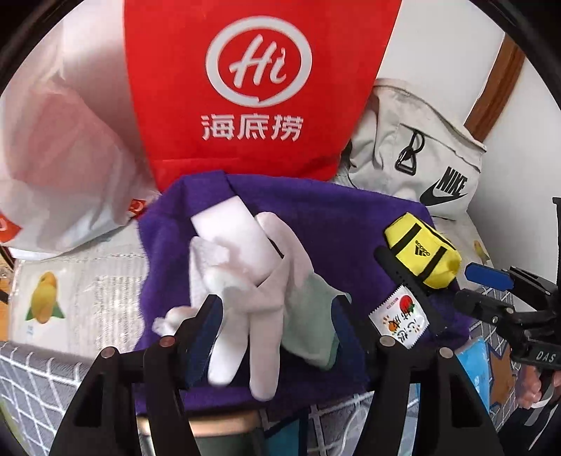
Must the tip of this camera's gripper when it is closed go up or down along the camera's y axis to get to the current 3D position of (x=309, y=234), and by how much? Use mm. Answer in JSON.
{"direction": "up", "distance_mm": 45}

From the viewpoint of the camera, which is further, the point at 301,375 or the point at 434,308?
the point at 434,308

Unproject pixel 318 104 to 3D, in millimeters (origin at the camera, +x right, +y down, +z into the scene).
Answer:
(39, -130, 167)

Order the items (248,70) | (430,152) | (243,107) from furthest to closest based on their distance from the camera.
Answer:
(430,152) → (243,107) → (248,70)

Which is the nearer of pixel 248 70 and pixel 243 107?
pixel 248 70

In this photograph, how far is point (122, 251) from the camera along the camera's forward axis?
0.610ft

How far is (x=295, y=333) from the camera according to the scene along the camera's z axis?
15.6 cm

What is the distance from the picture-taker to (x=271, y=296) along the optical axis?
0.498 feet

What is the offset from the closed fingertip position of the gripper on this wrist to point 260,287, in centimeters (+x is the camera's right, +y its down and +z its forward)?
(-1.2, -0.3, 2.5)

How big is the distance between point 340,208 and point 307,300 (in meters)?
0.136

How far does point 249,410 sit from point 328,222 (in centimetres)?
20.7

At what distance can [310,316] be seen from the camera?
15.9 centimetres

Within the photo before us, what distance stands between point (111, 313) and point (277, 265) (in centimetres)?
16.7

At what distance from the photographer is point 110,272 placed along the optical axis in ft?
0.564

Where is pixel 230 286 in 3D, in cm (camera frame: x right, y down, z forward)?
(-3.0, 2.8, 13.6)

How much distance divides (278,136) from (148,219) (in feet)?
0.479

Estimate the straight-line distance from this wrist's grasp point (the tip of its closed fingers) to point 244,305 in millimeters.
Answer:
23

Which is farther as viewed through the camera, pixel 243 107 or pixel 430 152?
pixel 430 152

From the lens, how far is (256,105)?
0.527 ft

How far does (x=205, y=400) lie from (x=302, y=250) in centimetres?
13.3

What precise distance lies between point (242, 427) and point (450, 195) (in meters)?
0.396

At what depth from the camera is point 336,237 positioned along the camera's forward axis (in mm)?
239

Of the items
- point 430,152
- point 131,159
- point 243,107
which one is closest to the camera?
point 243,107

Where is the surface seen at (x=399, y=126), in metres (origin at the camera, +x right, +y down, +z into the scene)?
(0.160, -0.153, 0.216)

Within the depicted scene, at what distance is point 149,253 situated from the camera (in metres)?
0.162

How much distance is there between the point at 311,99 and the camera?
0.532 feet

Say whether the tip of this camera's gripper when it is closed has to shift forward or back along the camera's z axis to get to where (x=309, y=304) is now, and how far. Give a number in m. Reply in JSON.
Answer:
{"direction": "forward", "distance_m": 0.031}
